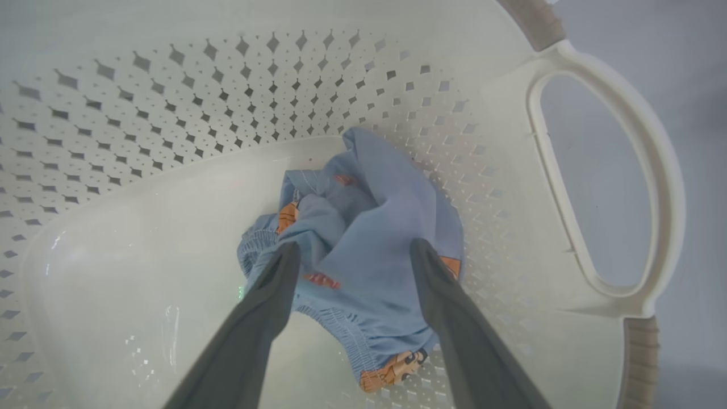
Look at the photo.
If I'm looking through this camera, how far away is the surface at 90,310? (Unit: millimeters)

207

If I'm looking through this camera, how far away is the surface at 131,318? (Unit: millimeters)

217

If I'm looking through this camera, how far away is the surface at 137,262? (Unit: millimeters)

222

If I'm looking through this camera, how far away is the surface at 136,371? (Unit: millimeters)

211

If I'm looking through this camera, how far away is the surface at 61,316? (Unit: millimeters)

196

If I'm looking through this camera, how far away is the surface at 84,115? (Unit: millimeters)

131

